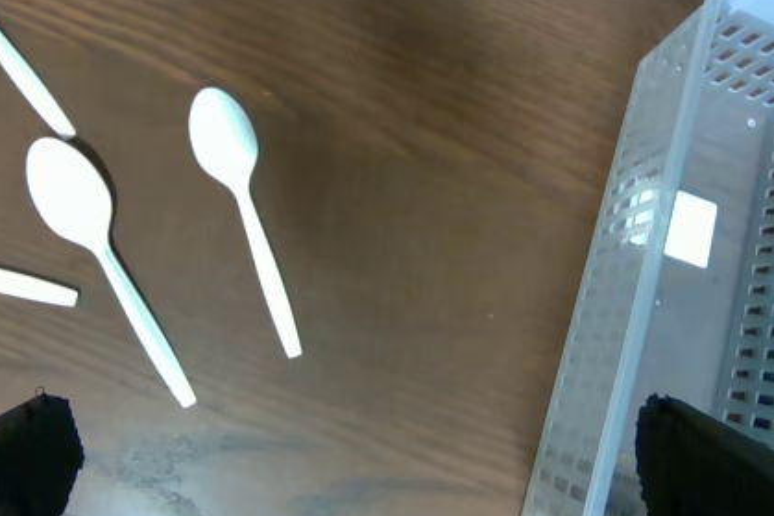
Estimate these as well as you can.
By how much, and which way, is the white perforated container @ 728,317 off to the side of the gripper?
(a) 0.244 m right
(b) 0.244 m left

a

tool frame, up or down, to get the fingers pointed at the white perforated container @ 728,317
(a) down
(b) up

a

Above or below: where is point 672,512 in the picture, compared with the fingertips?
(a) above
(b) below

b

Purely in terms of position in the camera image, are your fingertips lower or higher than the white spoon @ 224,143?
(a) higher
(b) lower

b

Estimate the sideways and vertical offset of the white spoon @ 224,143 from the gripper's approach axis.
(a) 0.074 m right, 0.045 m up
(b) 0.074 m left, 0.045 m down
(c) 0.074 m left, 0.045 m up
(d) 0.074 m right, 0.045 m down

b

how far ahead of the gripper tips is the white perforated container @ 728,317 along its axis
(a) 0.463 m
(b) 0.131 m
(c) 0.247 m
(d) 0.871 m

c

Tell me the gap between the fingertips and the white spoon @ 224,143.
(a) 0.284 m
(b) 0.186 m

a

